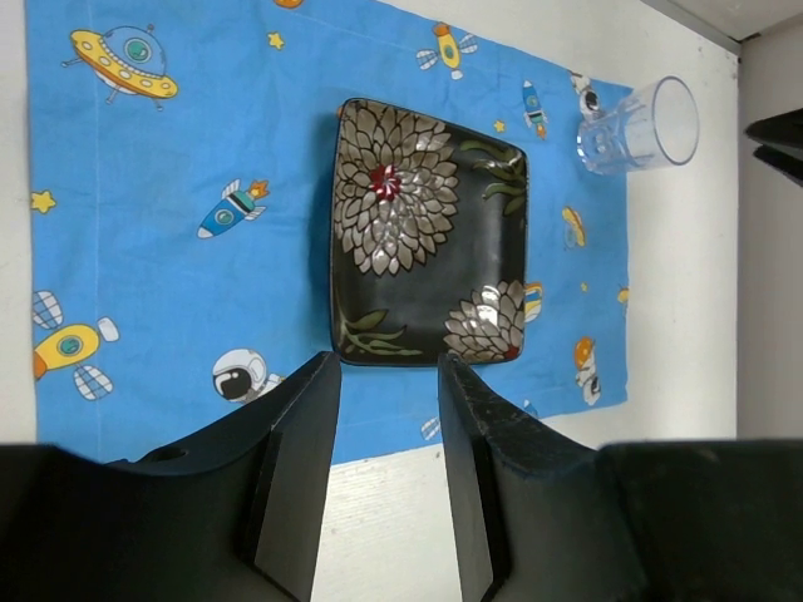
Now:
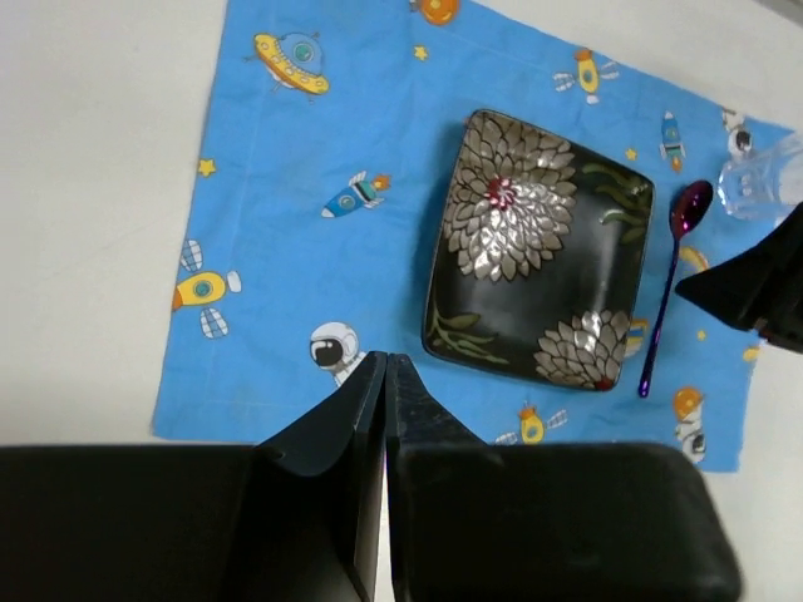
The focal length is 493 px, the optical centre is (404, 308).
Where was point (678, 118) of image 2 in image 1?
[535, 86]
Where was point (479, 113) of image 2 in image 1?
[351, 102]
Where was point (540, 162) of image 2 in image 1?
[418, 146]
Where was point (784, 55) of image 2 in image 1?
[612, 19]
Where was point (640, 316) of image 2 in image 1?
[533, 281]
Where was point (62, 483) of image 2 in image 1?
on the gripper
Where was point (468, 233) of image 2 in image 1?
[360, 230]
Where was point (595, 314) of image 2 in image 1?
[492, 287]
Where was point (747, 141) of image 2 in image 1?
[594, 101]
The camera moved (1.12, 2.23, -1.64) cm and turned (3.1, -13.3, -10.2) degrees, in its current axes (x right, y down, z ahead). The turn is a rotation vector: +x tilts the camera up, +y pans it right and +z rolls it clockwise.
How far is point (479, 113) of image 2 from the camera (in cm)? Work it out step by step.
In image 1: (351, 102)
Lens distortion: small
With the camera's turn undone = (351, 102) rotated by (-3.1, 13.3, 10.2) degrees = (500, 135)
Parallax in y = 135 - 113 = 22 px
Pixels from centre = 135 - 308 = -173 px
Depth = (focal length * move down - pixels from centre * move ahead) / parallax = (493 * 2.23 - (-173) * (-1.64)) / 22 = (1099.39 - 283.72) / 22 = 815.67 / 22 = 37.1 cm
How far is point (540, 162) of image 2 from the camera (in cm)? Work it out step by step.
In image 1: (418, 146)
Lens distortion: small
With the camera's turn undone = (418, 146) rotated by (-3.1, 13.3, 10.2) degrees = (561, 185)
Parallax in y = 185 - 162 = 23 px
Pixels from centre = 185 - 308 = -123 px
Depth = (focal length * move down - pixels from centre * move ahead) / parallax = (493 * 2.23 - (-123) * (-1.64)) / 23 = (1099.39 - 201.72) / 23 = 897.67 / 23 = 39.0 cm
